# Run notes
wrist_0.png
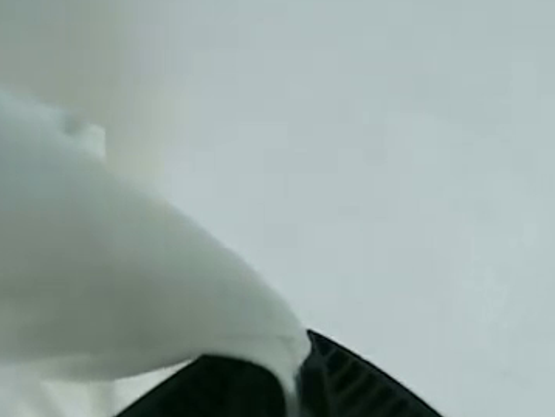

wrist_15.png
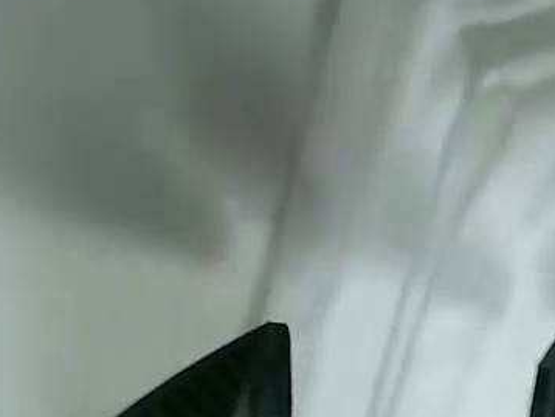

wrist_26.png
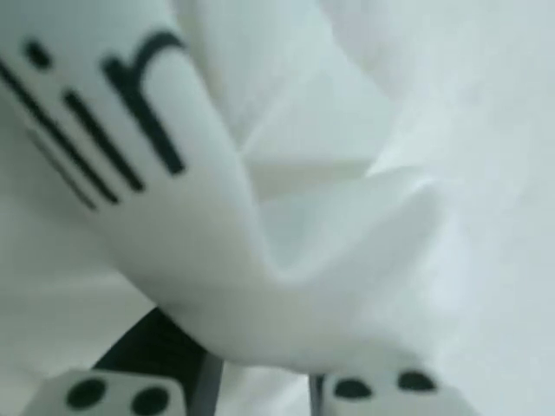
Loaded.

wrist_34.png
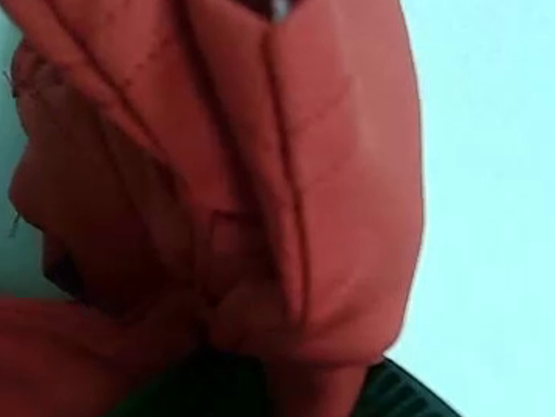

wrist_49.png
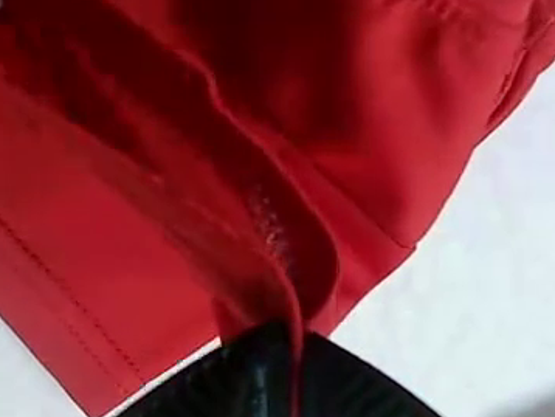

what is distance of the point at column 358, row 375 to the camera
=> Roughly 115 mm.
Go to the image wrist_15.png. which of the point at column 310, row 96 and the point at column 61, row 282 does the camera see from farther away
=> The point at column 61, row 282.
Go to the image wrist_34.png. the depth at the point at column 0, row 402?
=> Roughly 141 mm.
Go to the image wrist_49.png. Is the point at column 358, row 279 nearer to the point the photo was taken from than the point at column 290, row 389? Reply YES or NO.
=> NO.
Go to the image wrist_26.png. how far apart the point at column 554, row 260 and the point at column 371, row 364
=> Roughly 61 mm.
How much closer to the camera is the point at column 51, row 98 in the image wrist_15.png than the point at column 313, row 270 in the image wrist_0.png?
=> 126 mm.
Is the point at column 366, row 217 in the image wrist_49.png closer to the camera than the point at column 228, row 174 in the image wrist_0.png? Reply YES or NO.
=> YES.
